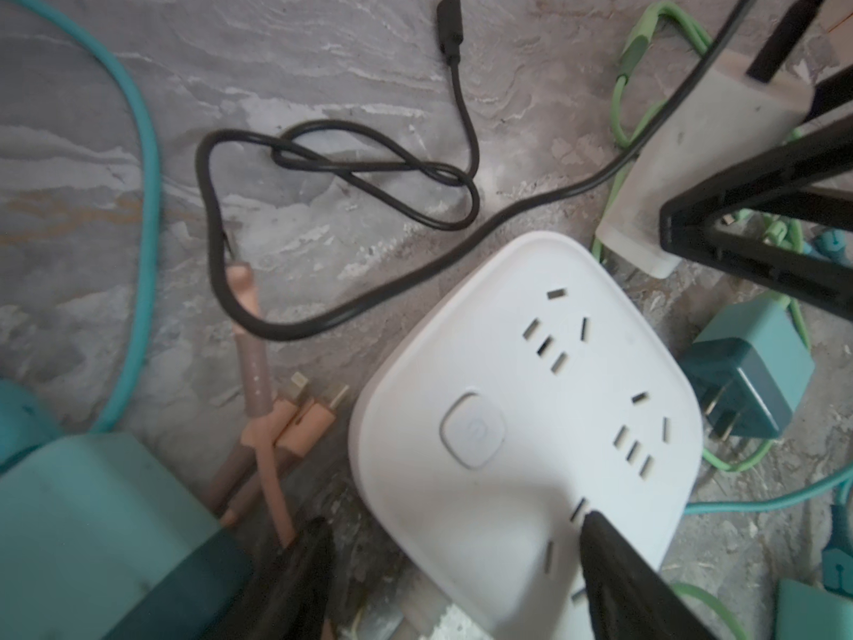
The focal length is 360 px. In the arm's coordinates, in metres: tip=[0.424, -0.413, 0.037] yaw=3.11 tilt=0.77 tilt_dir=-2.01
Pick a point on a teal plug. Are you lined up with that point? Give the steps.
Teal plug: pixel (748, 363)
Spot straight below the gripper: (453, 534)
Gap right in the image: about 0.125 m
Gap up in the image: about 0.047 m
Image right, in the arm's axes = (cos(yaw), sin(yaw)) = (cos(3.11), sin(3.11)) = (-1.000, 0.032)
Image up, in the arm's axes = (-sin(yaw), cos(yaw)) = (-0.032, -1.000)
Move = gap right * image right + gap up * image up = 0.125 * (-1.000, 0.032) + 0.047 * (-0.032, -1.000) = (-0.127, -0.043) m
Target = tip + move = (0.424, -0.413) + (-0.127, -0.043) = (0.297, -0.456) m
Distance to move = sqrt((-0.127)^2 + (-0.043)^2) = 0.134 m
Lined up (within 0.02 m)? 0.134 >= 0.02, so no
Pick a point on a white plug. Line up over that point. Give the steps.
White plug: pixel (737, 116)
Spot straight below the gripper: (453, 534)
Gap right in the image: about 0.066 m
Gap up in the image: about 0.102 m
Image right, in the arm's axes = (cos(yaw), sin(yaw)) = (cos(3.11), sin(3.11)) = (-1.000, 0.032)
Image up, in the arm's axes = (-sin(yaw), cos(yaw)) = (-0.032, -1.000)
Move = gap right * image right + gap up * image up = 0.066 * (-1.000, 0.032) + 0.102 * (-0.032, -1.000) = (-0.069, -0.100) m
Target = tip + move = (0.424, -0.413) + (-0.069, -0.100) = (0.355, -0.513) m
Distance to move = sqrt((-0.069)^2 + (-0.100)^2) = 0.121 m
Lined up before moving (within 0.02 m)? 0.121 >= 0.02, so no
